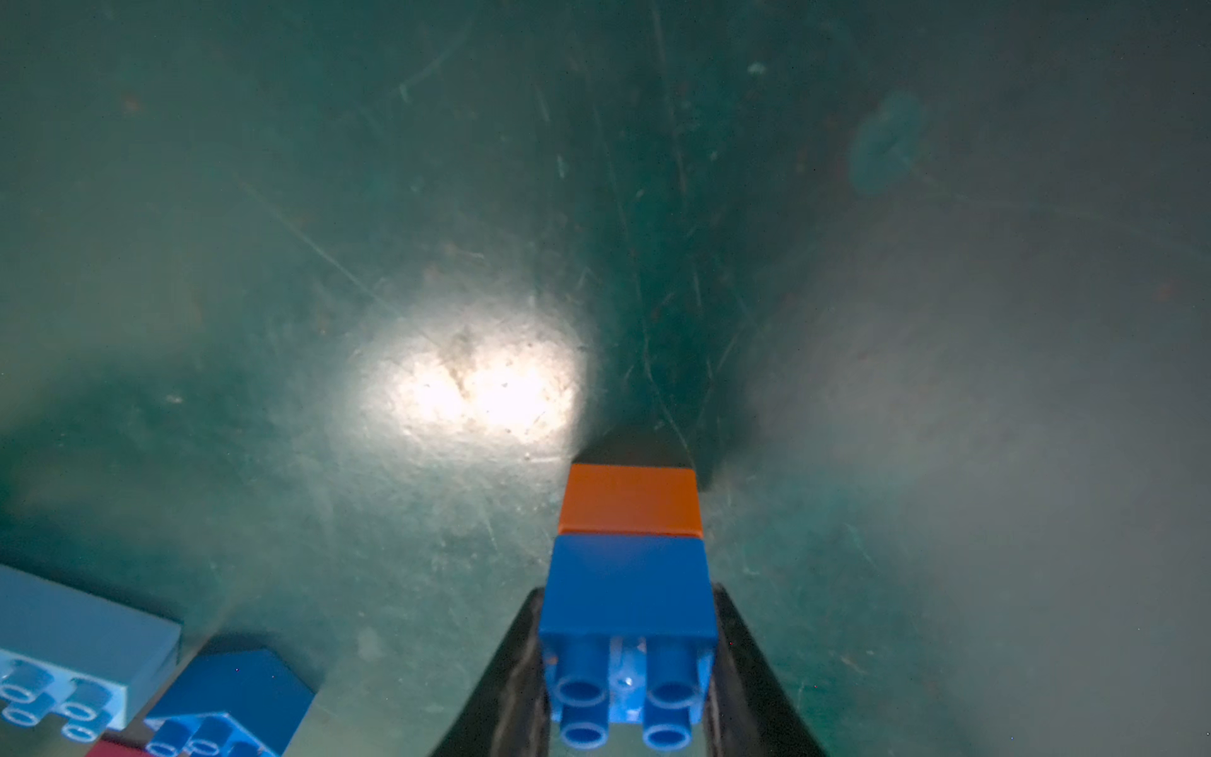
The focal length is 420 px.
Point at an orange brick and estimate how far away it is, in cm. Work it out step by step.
Position in the image: (615, 498)
Edge pixels: (564, 498), (698, 502)
Size in the image = √((698 − 564)² + (502 − 498)²) = 134 px
Physical size ≈ 3.1 cm
Depth = focal length × physical size / size in the image = 420 × 3.1 / 134 = 9.7 cm
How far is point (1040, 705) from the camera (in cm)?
14.9
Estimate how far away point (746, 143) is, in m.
0.076
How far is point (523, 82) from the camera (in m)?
0.074
